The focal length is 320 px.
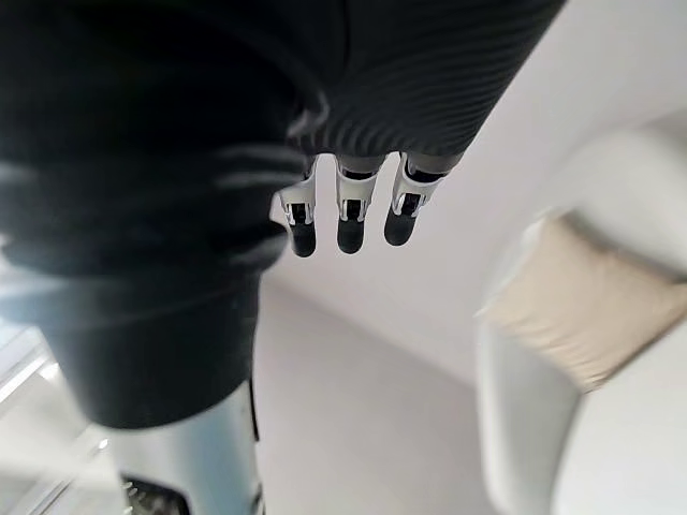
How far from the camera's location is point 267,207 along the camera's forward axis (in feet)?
0.209

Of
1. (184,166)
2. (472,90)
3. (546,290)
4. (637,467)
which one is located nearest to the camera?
(184,166)

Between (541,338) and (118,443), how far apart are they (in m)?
0.938

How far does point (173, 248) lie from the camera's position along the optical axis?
0.163ft

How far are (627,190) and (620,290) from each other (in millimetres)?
203

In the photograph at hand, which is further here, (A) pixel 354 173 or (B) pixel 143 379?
(A) pixel 354 173

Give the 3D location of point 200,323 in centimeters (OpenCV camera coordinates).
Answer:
(-2.2, 0.9, 5.5)

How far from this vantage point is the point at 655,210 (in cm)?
58.0

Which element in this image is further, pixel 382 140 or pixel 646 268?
pixel 646 268

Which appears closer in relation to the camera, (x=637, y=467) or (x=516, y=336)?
(x=637, y=467)

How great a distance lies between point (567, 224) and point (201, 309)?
89.2 cm

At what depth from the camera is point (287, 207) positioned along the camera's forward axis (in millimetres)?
165

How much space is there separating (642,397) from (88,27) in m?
0.815

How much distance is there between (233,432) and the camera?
6.4 centimetres

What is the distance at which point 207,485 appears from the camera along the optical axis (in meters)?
0.062

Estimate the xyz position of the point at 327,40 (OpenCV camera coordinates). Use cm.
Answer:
(-0.1, -4.2, 5.8)

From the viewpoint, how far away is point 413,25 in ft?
0.195

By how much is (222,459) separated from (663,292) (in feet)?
2.852

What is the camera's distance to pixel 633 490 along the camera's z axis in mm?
487

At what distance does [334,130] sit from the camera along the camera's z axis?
0.081 m

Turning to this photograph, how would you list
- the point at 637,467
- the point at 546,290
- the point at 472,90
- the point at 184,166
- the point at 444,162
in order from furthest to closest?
the point at 546,290 > the point at 637,467 > the point at 444,162 > the point at 472,90 > the point at 184,166

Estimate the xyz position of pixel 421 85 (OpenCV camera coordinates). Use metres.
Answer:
(0.020, -0.042, 0.071)

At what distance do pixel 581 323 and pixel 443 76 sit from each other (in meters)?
0.853
